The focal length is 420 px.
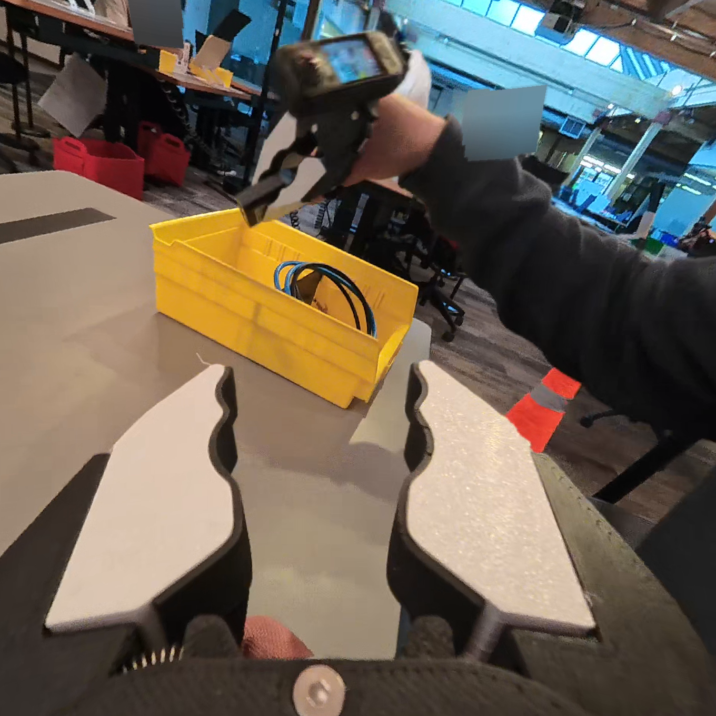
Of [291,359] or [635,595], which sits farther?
[291,359]

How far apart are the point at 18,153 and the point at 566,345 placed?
354.7cm

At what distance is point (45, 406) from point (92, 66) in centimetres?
371.1

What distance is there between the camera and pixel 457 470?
86 millimetres

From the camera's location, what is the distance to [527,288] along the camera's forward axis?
48.1 centimetres

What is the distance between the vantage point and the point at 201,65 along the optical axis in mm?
3358

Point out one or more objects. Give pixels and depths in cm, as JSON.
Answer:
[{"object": "orange cone", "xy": [541, 406], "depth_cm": 139.5}, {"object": "yellow bin", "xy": [254, 321], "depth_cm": 46.6}, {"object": "grey table", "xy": [8, 387], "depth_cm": 33.2}]

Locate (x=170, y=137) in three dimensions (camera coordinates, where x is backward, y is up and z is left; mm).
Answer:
(-3204, 1606, 1396)

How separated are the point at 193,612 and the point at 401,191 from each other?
1850 millimetres

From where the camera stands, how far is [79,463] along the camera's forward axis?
0.298 metres

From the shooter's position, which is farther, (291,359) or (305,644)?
(291,359)

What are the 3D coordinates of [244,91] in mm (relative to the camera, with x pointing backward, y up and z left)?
(-3901, 2301, 1015)

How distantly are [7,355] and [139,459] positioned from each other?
38.9cm

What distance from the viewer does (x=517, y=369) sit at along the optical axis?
280.9cm

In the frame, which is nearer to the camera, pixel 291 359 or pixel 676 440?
pixel 291 359

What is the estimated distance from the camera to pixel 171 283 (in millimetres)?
478

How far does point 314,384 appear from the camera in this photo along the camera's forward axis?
1.578ft

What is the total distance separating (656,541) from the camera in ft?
0.959
